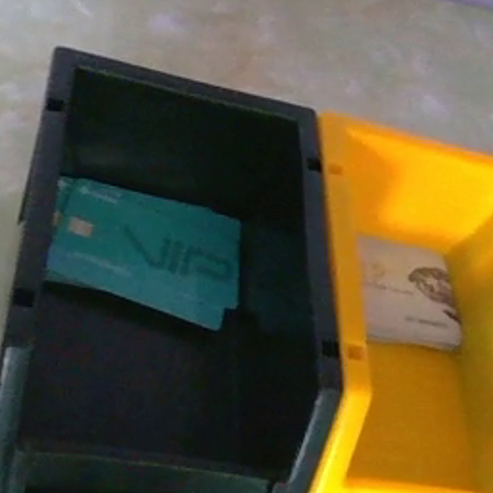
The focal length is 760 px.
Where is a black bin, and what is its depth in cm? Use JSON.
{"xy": [158, 332], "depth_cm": 34.6}
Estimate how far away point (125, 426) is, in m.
0.319
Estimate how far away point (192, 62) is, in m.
0.452
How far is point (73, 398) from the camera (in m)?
0.320
